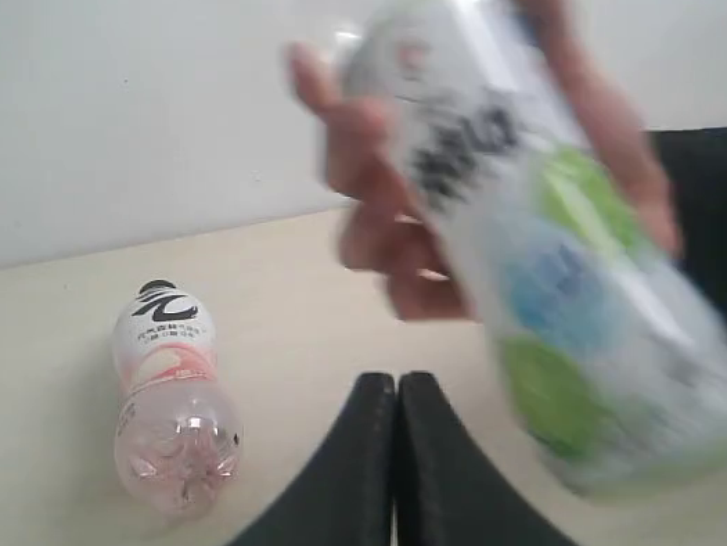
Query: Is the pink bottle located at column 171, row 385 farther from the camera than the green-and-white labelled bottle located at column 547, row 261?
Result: yep
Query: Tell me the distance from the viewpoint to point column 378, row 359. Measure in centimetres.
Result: 47 centimetres
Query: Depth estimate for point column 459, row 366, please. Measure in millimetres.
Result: 449 millimetres
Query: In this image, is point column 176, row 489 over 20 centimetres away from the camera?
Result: yep
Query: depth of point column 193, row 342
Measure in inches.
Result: 17 inches
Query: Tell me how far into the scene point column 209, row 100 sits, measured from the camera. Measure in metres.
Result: 0.63 metres
